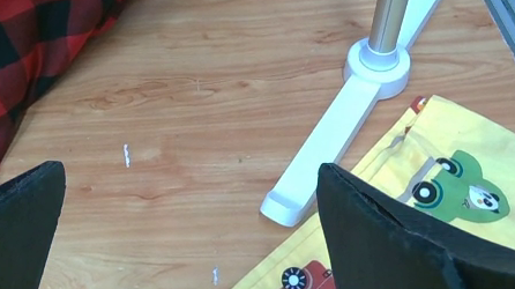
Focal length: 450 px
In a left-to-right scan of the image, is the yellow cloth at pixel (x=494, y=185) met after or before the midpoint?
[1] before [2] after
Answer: [2]
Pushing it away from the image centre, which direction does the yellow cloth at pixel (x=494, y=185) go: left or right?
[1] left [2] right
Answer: [2]
